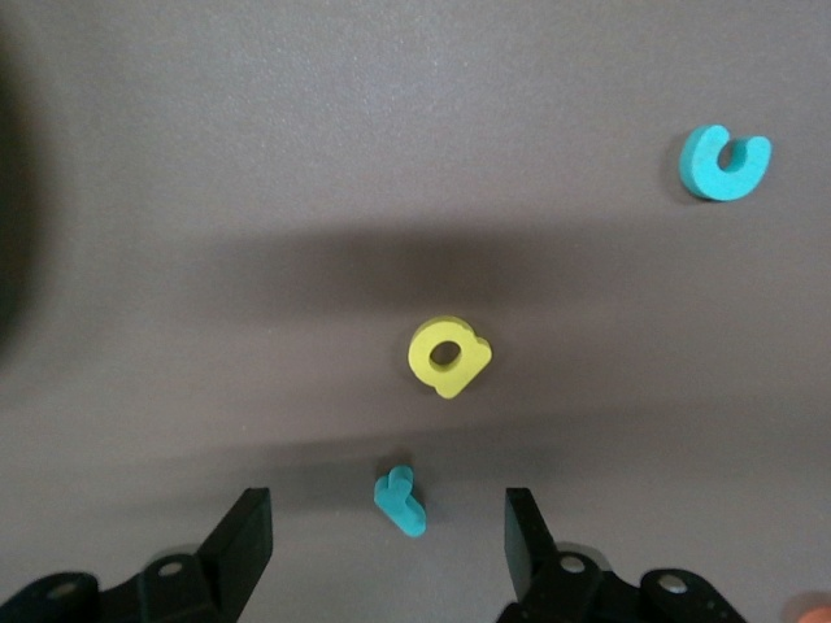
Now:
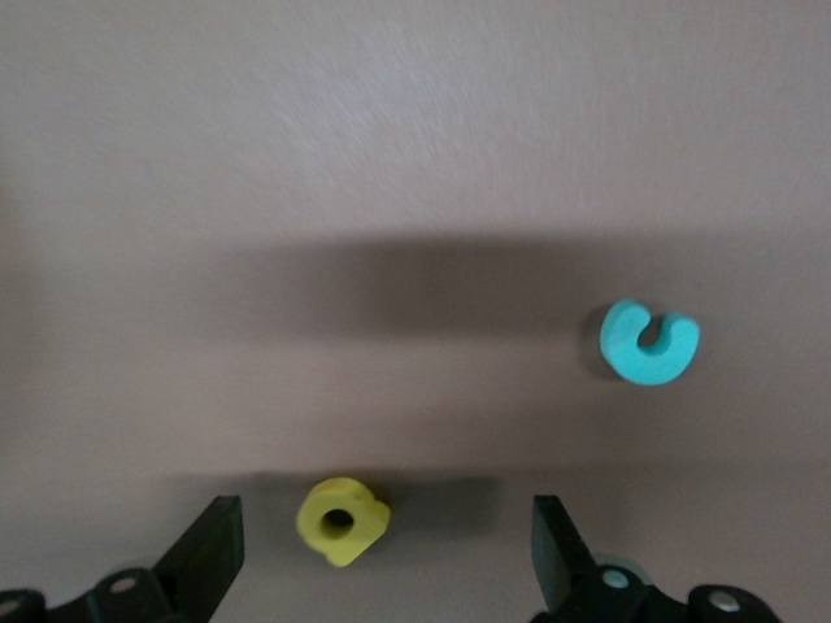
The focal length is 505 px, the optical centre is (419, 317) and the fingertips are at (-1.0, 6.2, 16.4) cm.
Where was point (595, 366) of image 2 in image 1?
[676, 193]
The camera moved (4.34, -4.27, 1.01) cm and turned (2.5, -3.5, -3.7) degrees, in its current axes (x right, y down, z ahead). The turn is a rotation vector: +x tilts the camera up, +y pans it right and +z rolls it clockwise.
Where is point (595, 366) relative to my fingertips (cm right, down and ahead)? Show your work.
Same point in image 1: (676, 193)
Lens distortion: small
With the camera's turn undone = (676, 193) rotated by (-2.5, 3.5, 3.7) degrees = (721, 230)
Disparity in y = 230 - 366 = -136 px
Pixels from centre = 230 - 317 = -87 px
Depth = (focal length * move down - pixels from centre * move ahead) / disparity = (505 * (-4.27) - (-87) * 1.01) / (-136) = (-2156.35 - (-87.87)) / (-136) = -2068.48 / (-136) = 15.2 cm
Right of the camera = (x - centre x) * depth / focal length = (595 - 419) * 15.2 / 505 = 5.3 cm
Down from the camera = (y - centre y) * depth / focal length = (366 - 317) * 15.2 / 505 = 1.5 cm
Offset = (right, down, depth) - fingertips = (5.3, 1.5, 15.2) - (-1.0, 6.2, 16.4) = (6.3, -4.7, -1.2) cm
Would the fingertips close on that exact spot? no
